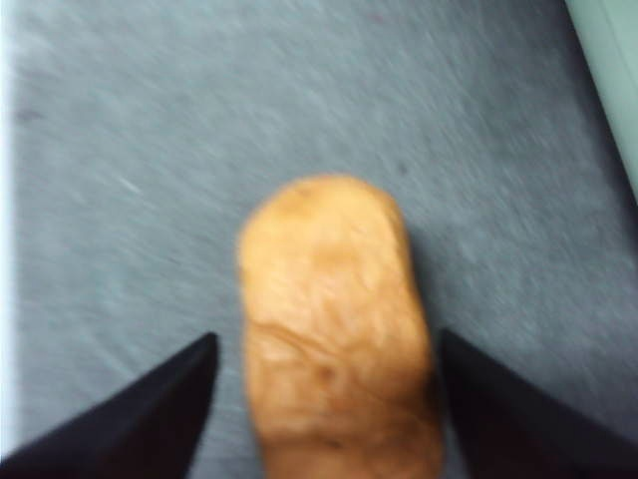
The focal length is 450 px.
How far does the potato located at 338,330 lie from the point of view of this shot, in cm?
10.4 cm
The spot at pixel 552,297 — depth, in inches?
6.0 in
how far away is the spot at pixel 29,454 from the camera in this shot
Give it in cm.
6.9 cm
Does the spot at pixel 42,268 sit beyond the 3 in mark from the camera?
Yes
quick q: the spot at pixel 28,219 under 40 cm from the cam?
Yes
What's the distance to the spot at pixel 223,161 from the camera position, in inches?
6.5 in
